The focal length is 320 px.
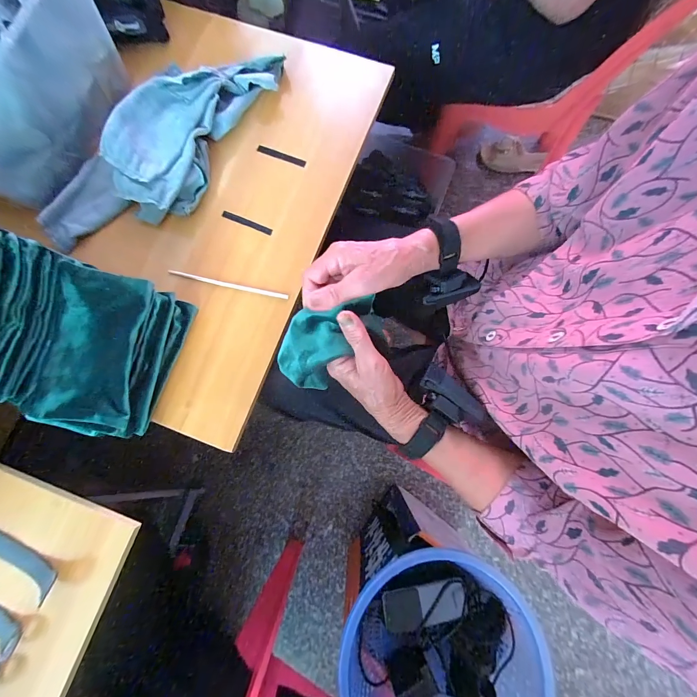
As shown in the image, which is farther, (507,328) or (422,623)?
(422,623)

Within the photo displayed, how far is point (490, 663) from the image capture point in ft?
1.474

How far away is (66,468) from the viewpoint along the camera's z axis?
2.239ft

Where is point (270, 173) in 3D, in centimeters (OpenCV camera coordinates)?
(-11.1, -25.0, 45.3)

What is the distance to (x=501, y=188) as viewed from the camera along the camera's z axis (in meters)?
0.990

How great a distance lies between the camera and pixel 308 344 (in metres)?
0.346

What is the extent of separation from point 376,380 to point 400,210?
635 millimetres

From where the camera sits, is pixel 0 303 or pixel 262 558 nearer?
pixel 0 303

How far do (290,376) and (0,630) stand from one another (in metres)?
0.385

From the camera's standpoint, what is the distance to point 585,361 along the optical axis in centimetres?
22.5

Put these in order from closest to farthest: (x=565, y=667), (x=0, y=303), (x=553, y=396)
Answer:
(x=553, y=396) → (x=0, y=303) → (x=565, y=667)

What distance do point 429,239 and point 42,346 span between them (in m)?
0.441

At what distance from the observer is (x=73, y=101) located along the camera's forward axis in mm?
406

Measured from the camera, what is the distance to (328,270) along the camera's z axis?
336 millimetres

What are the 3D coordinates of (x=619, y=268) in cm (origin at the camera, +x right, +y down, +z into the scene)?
(20.2, -6.0, 23.7)

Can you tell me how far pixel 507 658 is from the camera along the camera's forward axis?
0.456m

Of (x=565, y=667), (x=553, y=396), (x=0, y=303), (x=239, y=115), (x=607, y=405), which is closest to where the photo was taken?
(x=607, y=405)

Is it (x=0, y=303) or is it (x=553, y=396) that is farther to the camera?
(x=0, y=303)

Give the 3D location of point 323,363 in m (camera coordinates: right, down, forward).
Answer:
(-0.027, 0.016, 0.341)

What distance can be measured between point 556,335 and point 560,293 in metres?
0.062

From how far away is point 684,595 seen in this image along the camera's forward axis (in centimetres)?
17.4

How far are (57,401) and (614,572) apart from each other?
522 mm

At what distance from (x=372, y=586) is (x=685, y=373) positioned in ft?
1.451
